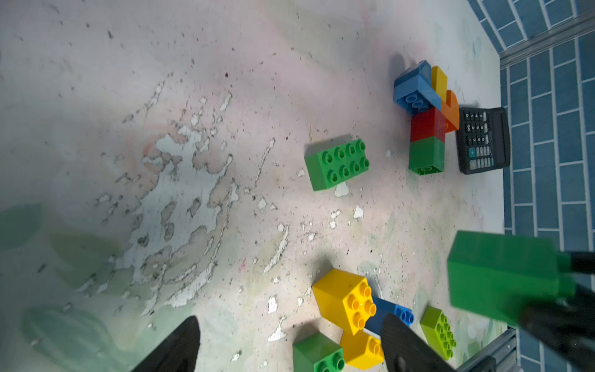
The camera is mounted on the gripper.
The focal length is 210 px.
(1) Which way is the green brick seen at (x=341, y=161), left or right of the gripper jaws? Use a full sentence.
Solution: With the gripper as reference, the green brick seen at (x=341, y=161) sits to the right.
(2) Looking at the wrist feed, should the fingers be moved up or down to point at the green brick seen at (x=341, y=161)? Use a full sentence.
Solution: For pointing at the green brick seen at (x=341, y=161), the required shift in the wrist image is up.
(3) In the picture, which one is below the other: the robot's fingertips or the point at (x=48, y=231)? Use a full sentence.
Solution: The robot's fingertips appear below the point at (x=48, y=231) in the picture.
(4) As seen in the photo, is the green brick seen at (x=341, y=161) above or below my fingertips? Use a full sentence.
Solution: In the photo, the green brick seen at (x=341, y=161) is above the fingertips.
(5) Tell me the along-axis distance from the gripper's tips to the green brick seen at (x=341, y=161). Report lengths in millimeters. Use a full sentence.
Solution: Along the gripper's pointing direction, the green brick seen at (x=341, y=161) lies ahead of the fingertips by 126 mm.
